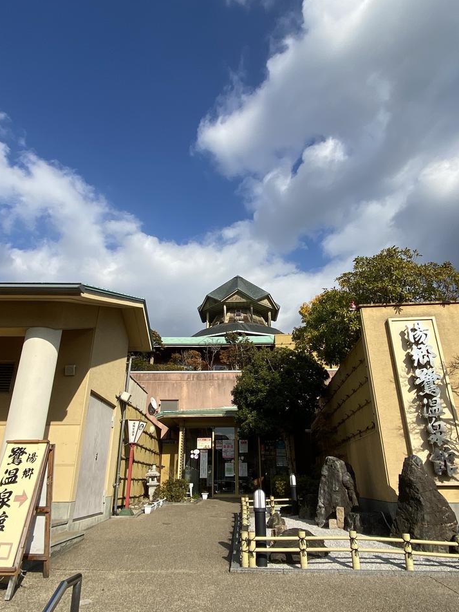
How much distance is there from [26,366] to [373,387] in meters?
7.55

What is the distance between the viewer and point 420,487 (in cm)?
681

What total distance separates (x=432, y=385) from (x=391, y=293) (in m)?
4.22

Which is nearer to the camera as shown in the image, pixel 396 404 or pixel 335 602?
pixel 335 602

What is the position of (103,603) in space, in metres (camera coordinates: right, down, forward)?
(-1.40, 3.30, 4.03)

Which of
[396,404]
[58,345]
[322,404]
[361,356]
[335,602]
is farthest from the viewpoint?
[322,404]

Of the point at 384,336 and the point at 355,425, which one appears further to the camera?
the point at 355,425

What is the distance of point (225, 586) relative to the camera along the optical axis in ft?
15.1

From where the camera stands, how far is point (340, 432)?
13.2m

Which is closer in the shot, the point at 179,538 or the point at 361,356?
the point at 179,538

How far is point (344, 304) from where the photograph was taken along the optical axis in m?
12.8

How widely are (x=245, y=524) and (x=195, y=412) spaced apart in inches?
350

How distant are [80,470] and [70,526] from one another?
3.30ft

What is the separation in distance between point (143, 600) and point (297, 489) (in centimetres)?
900

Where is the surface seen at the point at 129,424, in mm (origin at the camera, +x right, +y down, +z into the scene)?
(-3030, 3585, 11029)

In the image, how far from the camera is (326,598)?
424 centimetres

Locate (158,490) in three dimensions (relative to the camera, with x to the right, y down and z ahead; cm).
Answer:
(-276, 719, 1423)

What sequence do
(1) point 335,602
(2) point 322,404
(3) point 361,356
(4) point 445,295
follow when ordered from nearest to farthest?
(1) point 335,602, (3) point 361,356, (4) point 445,295, (2) point 322,404

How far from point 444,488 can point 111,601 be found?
6896mm

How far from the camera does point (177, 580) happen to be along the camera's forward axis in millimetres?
4824

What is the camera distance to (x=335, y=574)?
517 centimetres

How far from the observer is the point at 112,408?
33.7 feet

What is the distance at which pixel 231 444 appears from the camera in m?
16.6
